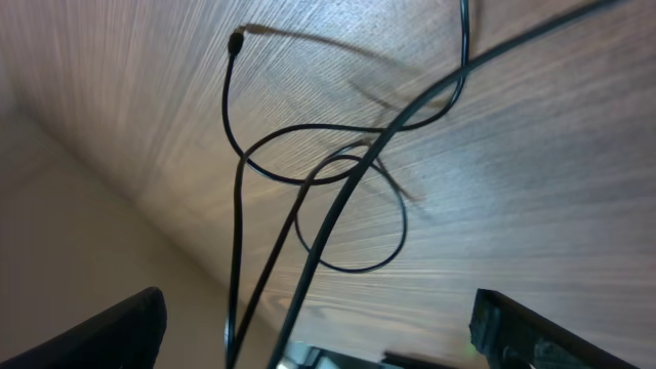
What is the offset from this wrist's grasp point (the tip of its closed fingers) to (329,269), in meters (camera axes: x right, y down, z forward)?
(0.007, 0.077, 0.341)

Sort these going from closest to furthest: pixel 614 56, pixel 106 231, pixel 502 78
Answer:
1. pixel 614 56
2. pixel 502 78
3. pixel 106 231

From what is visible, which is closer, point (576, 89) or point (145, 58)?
point (576, 89)

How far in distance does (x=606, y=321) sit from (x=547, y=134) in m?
0.178

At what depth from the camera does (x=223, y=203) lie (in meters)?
0.465

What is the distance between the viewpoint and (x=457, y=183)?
23.5 cm

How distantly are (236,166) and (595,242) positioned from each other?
0.326m

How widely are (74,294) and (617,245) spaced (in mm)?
827

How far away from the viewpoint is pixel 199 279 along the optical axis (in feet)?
2.558

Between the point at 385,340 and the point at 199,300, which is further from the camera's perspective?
the point at 199,300

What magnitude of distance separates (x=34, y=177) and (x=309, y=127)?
2.204 ft

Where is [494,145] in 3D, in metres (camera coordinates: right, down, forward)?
(0.103, -0.023, 0.201)

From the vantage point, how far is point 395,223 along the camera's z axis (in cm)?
30.1

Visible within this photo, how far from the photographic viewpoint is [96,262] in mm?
677

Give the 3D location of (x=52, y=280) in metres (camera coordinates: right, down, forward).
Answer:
(-0.523, 0.186, 0.633)

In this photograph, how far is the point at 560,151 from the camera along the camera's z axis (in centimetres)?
18.3

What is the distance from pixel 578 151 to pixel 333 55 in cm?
15.2

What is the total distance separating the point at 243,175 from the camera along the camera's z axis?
1.262 ft

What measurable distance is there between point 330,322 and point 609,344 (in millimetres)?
406

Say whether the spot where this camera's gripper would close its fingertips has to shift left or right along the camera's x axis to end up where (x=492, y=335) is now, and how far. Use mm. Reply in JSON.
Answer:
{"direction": "right", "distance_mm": 45}

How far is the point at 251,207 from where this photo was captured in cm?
43.1

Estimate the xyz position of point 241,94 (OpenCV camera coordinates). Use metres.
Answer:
(-0.073, -0.077, 0.289)

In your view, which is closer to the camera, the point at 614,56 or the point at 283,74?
the point at 614,56

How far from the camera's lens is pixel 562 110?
6.63 inches

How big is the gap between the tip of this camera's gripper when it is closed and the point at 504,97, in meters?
0.152

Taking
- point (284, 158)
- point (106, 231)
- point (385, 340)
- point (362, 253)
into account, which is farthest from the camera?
point (106, 231)

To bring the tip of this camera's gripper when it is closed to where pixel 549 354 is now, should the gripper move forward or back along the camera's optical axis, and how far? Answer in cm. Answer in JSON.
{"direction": "back", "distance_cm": 2.8}
